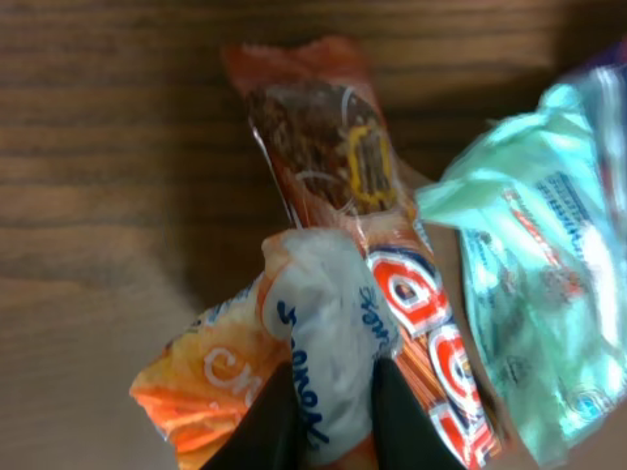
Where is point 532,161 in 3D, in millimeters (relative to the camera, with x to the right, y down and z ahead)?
(67, -23, 127)

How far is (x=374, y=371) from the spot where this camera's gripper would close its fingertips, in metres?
0.014

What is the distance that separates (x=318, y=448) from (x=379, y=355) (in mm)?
20

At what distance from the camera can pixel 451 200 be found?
121 mm

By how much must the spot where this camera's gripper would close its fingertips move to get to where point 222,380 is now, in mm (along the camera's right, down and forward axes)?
(-24, -1, 2)

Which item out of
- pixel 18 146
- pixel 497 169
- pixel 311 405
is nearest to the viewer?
pixel 311 405

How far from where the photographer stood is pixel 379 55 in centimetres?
15.4

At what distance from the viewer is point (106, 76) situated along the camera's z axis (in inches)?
5.72

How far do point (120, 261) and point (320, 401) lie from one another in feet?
0.348

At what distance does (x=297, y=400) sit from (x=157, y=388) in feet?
0.145

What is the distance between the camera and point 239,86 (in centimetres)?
14.2

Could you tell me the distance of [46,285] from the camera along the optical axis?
0.151 metres

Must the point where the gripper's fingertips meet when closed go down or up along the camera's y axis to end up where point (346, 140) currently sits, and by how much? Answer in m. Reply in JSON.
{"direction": "up", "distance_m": 0.062}

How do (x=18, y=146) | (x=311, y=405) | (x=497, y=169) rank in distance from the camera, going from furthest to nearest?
1. (x=18, y=146)
2. (x=497, y=169)
3. (x=311, y=405)

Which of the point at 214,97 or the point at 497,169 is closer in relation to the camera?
the point at 497,169

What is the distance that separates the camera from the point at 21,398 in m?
0.155

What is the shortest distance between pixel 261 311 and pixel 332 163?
5.6 cm

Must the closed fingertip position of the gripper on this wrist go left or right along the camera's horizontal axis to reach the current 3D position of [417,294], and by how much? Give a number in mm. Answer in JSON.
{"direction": "right", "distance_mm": 28}

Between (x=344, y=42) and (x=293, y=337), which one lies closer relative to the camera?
(x=293, y=337)

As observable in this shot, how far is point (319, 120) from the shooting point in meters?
0.128

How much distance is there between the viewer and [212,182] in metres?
0.153

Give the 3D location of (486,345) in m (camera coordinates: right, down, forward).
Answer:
(0.060, 0.038, 0.144)

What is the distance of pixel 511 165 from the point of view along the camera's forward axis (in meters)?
0.125

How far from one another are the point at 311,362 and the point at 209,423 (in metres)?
0.038

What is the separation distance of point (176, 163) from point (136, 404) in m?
0.090

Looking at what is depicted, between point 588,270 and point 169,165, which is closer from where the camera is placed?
point 588,270

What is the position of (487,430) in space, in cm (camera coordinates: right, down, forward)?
(6.2, 6.9, 14.6)
